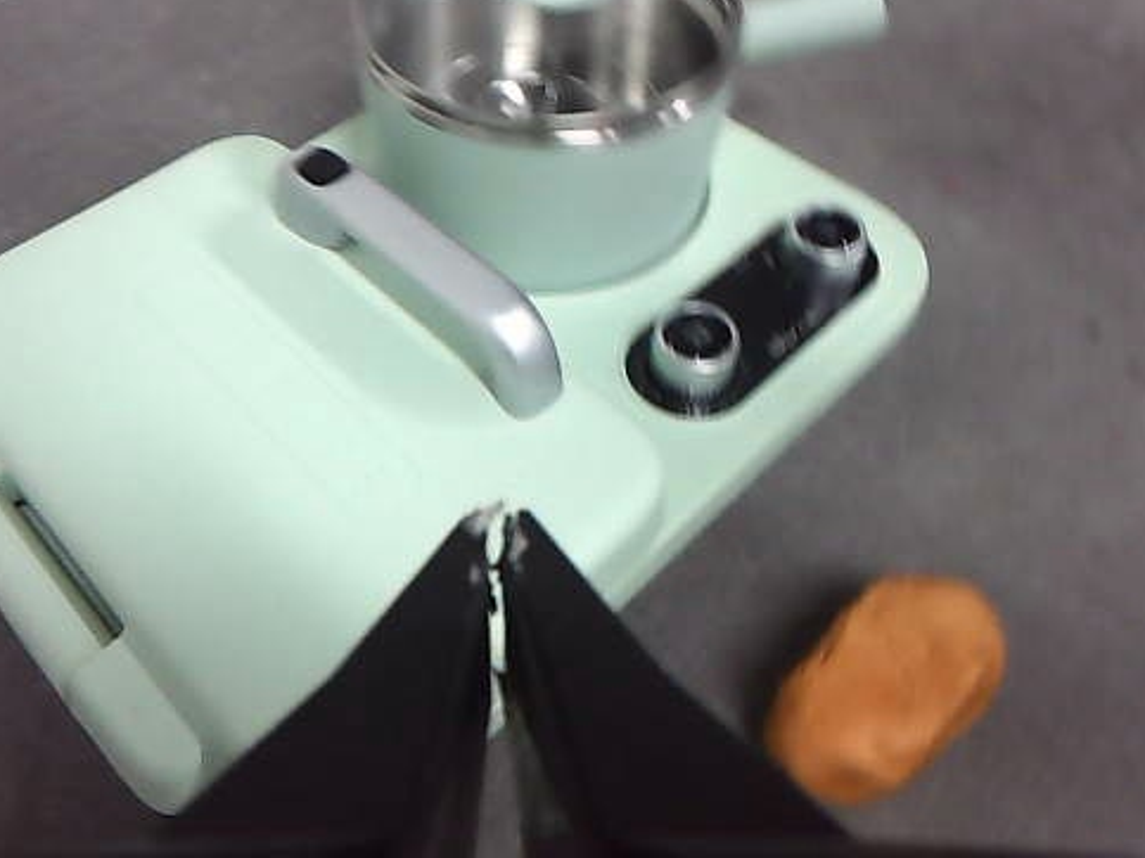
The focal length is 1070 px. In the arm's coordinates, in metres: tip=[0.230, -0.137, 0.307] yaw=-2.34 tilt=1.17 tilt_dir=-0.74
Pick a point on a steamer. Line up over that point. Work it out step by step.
Steamer: at (546, 159)
Spot straight below the gripper: below the picture
Offset right in the picture ≈ 0.009 m
Offset up in the picture ≈ 0.248 m
Picture right, in the arm's axes = (cos(yaw), sin(yaw)) = (cos(-2.34), sin(-2.34)) = (-0.696, -0.718)
Picture up, in the arm's axes = (-sin(yaw), cos(yaw)) = (0.718, -0.696)
Move = offset right · picture right + offset up · picture up = 0.009 · (-0.696, -0.718) + 0.248 · (0.718, -0.696) = (0.172, -0.179) m
Target = tip + move = (0.230, -0.137) + (0.172, -0.179) = (0.402, -0.316) m
Distance to move = √(0.172² + (-0.179)²) = 0.248 m
Lined up before moving (within 0.02 m)? 0.248 ≥ 0.02, so no
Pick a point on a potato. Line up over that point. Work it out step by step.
Potato: at (887, 688)
Spot straight below the gripper: below the picture
Offset right in the picture ≈ 0.111 m
Offset up in the picture ≈ 0.098 m
Picture right, in the arm's axes = (cos(yaw), sin(yaw)) = (cos(-2.34), sin(-2.34)) = (-0.696, -0.718)
Picture up, in the arm's axes = (-sin(yaw), cos(yaw)) = (0.718, -0.696)
Move = offset right · picture right + offset up · picture up = 0.111 · (-0.696, -0.718) + 0.098 · (0.718, -0.696) = (-0.007, -0.148) m
Target = tip + move = (0.230, -0.137) + (-0.007, -0.148) = (0.223, -0.285) m
Distance to move = √((-0.007)² + (-0.148)²) = 0.148 m
Lined up before moving (within 0.02 m)? 0.148 ≥ 0.02, so no
